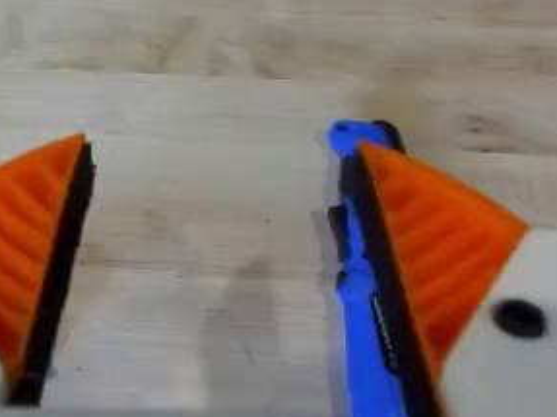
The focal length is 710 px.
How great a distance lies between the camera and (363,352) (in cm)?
40.8

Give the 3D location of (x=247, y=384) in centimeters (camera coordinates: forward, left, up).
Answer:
(44.0, 2.0, -10.6)

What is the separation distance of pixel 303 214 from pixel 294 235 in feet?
0.051

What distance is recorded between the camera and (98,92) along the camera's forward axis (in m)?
0.482

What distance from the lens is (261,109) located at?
48.2 cm

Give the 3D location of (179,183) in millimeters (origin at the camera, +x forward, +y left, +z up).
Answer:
(468, 66, 17)

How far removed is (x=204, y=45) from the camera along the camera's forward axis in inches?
19.39

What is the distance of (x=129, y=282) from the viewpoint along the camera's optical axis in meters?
0.452

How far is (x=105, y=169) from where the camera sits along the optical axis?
18.46 inches

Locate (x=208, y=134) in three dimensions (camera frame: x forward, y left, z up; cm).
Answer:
(47.7, 4.7, 5.0)

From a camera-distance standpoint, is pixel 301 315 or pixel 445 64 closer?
pixel 301 315

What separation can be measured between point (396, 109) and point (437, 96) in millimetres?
29

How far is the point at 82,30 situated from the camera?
49.4 cm

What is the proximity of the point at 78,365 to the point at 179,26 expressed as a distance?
240 mm

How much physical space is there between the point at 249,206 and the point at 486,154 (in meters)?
0.158

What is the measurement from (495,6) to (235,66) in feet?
0.611

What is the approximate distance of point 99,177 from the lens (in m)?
0.468

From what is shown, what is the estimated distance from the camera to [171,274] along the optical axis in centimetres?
45.4

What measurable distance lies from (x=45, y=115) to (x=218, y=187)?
0.433 ft
